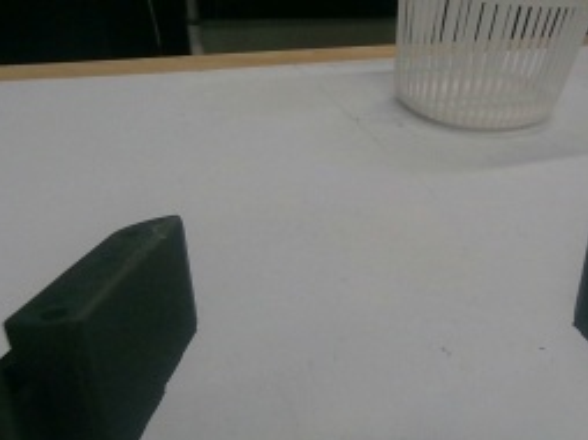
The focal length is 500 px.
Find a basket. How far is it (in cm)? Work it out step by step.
Position in the image: (484, 56)
Endpoints: (397, 64), (570, 64)
Span in pixels = 570 - 397 = 173 px
Real span: about 11.8 cm
Distance = focal length * real span / span in pixels = 500 * 11.8 / 173 = 34.1 cm
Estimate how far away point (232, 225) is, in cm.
24.1
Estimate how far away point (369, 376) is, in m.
0.179
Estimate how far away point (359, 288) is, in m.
0.214
